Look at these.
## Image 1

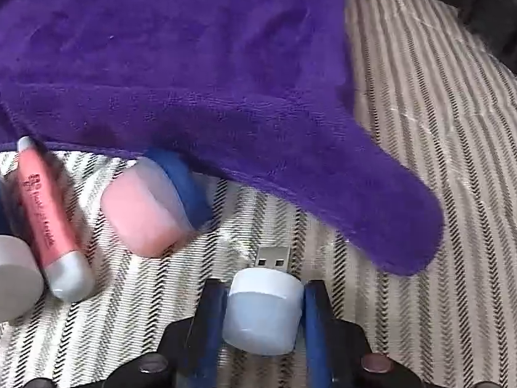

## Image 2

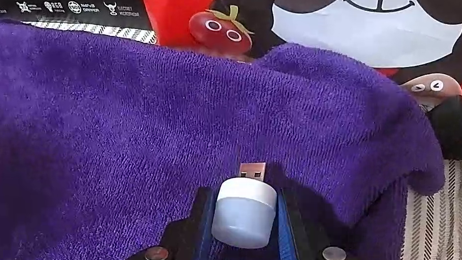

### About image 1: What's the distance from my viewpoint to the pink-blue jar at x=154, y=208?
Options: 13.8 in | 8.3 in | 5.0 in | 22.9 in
5.0 in

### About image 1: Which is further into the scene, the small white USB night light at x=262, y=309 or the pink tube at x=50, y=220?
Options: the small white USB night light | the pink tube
the pink tube

